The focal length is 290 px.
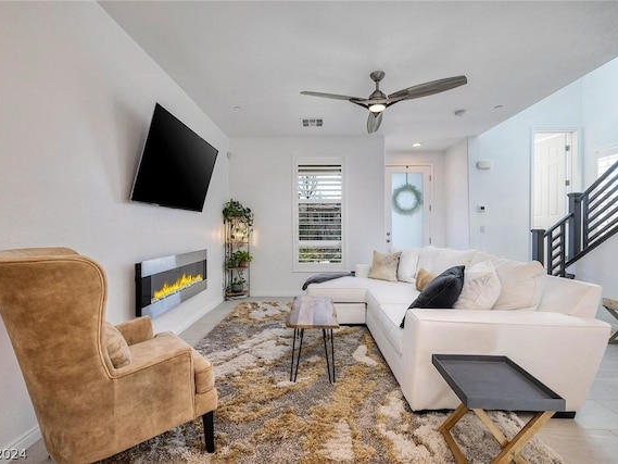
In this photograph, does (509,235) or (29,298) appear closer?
(29,298)

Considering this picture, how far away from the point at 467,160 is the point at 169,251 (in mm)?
4999

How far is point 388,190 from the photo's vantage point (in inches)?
242

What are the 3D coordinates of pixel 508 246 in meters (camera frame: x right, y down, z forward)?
(3.57, 0.25, 5.16)

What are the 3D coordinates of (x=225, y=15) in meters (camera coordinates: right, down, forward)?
(-0.60, -1.54, 2.05)

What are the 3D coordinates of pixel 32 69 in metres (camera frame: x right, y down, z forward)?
(-1.46, -0.86, 1.51)

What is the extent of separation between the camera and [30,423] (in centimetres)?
153

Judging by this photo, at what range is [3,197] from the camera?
137cm

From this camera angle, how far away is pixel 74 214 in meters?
1.78

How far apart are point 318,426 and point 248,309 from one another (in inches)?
101

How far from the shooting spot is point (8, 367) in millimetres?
1405

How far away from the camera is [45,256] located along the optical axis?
3.31 ft

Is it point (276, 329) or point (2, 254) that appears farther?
point (276, 329)

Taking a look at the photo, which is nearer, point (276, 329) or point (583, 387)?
point (583, 387)

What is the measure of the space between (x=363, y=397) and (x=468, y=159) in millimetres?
4696

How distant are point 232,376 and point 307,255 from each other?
2.96 m

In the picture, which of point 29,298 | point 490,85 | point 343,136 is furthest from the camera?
point 343,136

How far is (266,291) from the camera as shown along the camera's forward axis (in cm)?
496

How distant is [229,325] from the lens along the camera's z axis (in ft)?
11.0

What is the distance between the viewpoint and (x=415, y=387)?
1.69 metres

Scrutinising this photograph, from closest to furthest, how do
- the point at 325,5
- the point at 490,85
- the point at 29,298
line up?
the point at 29,298 → the point at 325,5 → the point at 490,85

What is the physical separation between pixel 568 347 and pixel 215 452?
1.98 m

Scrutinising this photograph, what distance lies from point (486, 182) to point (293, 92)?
388 cm
